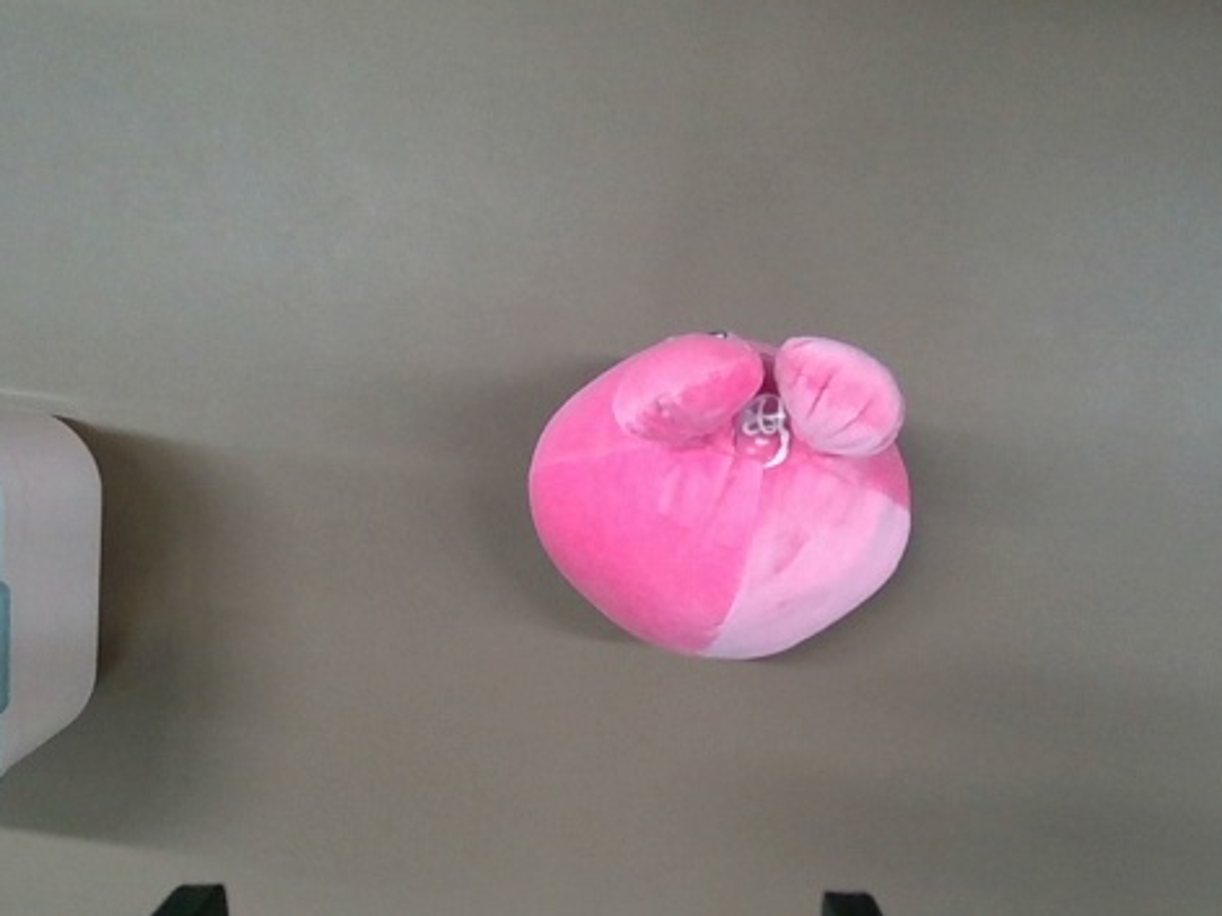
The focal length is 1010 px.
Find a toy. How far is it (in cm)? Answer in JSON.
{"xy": [712, 512], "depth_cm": 42.2}
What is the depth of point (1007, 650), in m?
0.57
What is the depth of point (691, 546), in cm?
43.0
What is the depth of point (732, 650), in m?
0.48
